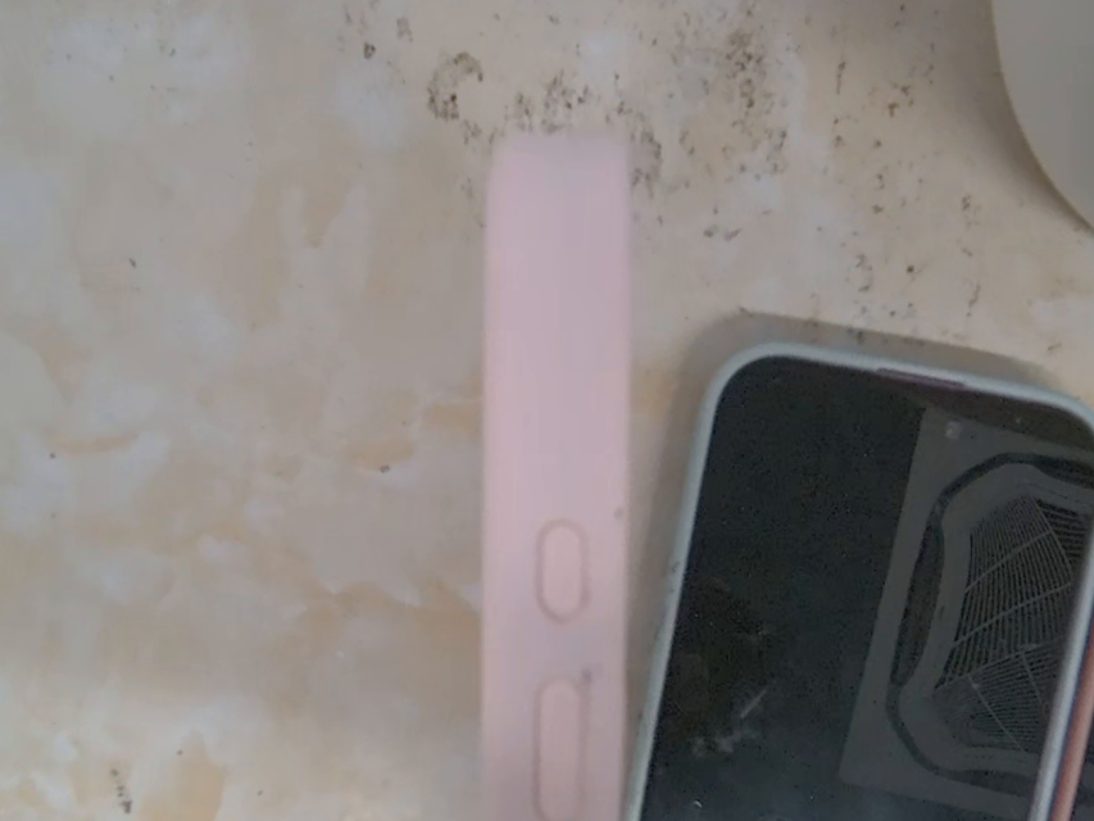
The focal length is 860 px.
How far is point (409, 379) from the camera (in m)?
0.166
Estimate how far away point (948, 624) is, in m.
0.157
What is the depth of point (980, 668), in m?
0.157
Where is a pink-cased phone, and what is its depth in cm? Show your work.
Position in the image: (554, 220)
Edges: (482, 694), (624, 695)
Size in the image = √((624 - 482)² + (695 - 694)²) = 142 px
Actual size ≈ 1.1 cm
Distance from the camera = focal length · actual size / size in the image = 860 · 1.1 / 142 = 6.7 cm
